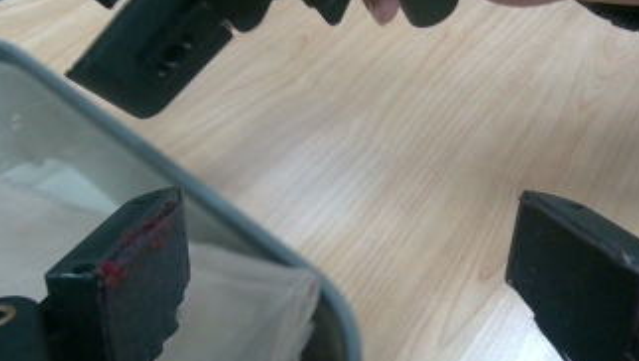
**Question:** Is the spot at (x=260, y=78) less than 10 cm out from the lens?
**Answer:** Nope

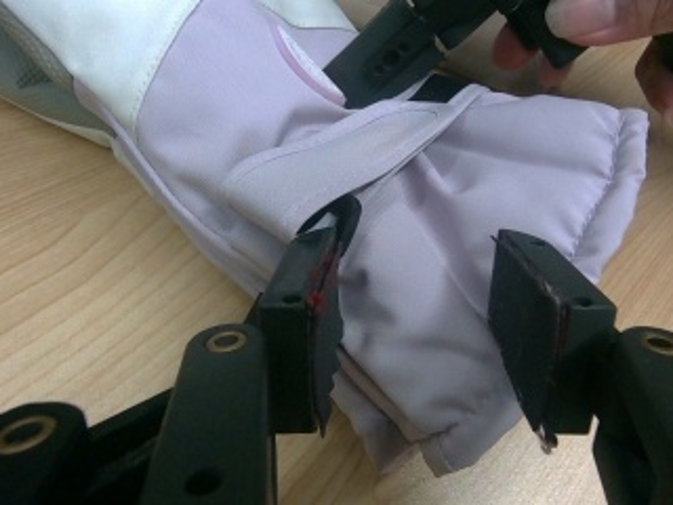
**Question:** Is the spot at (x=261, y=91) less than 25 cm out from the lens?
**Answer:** Yep

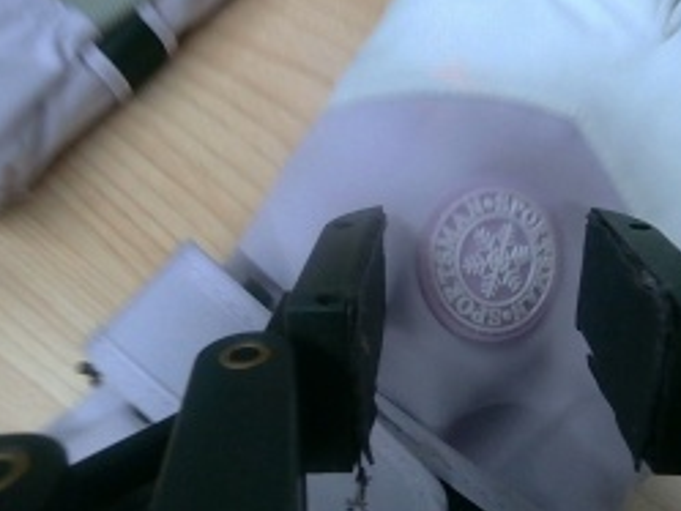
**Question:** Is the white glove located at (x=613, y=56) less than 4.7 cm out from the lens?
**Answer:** Nope

